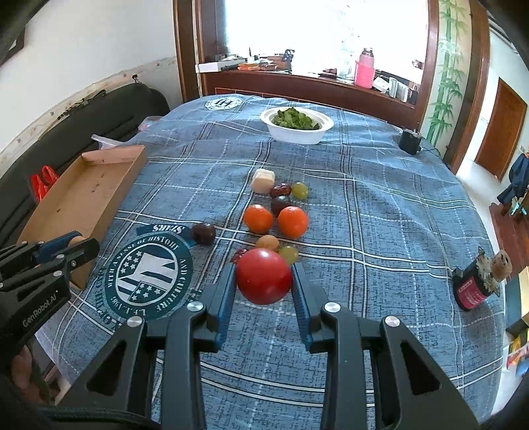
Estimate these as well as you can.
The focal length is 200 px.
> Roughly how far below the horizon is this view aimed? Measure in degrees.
46°
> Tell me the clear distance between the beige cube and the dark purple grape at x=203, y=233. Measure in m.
0.087 meters
